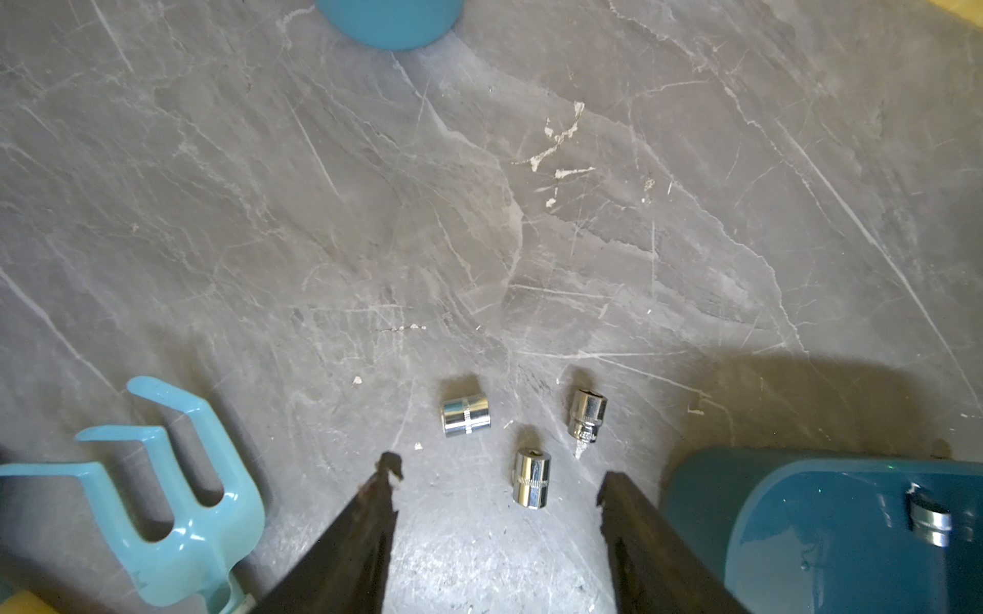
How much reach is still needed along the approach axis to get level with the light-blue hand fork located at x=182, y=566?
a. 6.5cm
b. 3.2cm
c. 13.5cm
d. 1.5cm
b.
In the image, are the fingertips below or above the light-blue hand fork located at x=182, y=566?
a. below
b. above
b.
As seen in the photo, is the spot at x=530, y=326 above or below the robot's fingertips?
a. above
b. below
a.
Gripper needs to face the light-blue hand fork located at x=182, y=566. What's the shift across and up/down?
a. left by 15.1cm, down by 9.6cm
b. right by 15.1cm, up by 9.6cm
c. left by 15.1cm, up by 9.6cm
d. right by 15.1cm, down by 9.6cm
a.
